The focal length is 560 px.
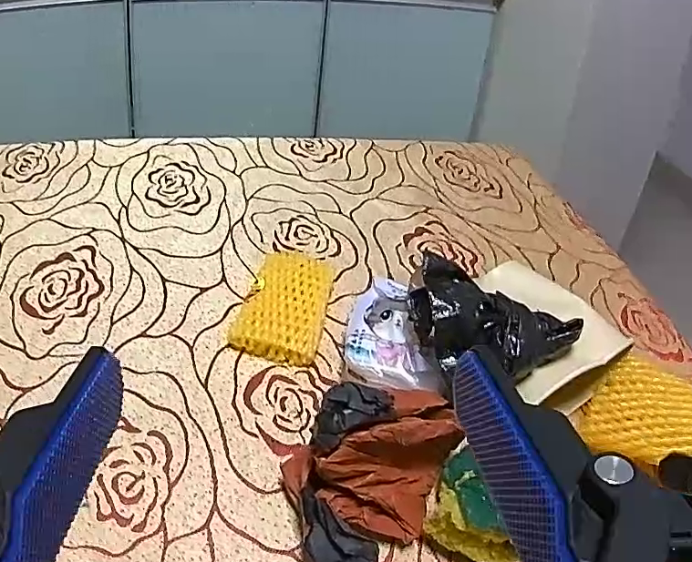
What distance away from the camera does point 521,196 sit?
1.605 ft

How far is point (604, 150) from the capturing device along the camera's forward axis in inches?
40.53

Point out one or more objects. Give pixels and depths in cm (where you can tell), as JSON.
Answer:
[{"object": "black plastic bag", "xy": [486, 321], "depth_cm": 26.5}, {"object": "small printed wrapper", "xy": [381, 335], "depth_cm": 29.1}, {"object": "yellow foam net", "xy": [283, 308]}, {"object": "rose-patterned table", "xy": [67, 285], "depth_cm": 32.3}]

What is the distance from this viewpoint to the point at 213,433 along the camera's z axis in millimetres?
262

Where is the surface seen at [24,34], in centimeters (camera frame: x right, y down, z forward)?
(-55.0, -41.7, 78.4)

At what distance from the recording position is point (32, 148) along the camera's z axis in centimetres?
44.2

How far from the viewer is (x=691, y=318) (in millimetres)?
1476

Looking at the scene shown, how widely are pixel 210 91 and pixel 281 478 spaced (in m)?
0.875

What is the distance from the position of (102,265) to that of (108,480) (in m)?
0.161

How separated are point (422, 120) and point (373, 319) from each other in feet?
3.126

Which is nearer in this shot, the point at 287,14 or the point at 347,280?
the point at 347,280

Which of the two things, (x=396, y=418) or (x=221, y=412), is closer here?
(x=396, y=418)

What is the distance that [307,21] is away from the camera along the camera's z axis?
948mm

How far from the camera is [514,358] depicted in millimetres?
260

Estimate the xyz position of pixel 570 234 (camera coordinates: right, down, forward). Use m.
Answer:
(0.190, -0.035, 0.448)

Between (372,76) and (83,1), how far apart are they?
56.9 centimetres

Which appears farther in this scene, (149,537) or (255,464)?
(255,464)

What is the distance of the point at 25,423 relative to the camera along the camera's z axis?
3.28 inches
